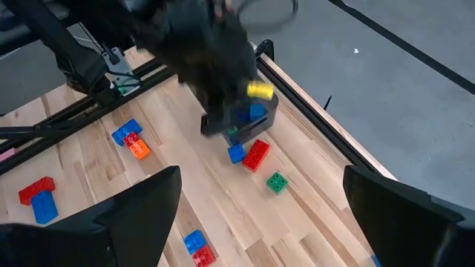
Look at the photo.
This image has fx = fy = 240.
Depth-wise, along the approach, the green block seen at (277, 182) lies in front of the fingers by 12 in.
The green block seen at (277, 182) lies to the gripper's right.
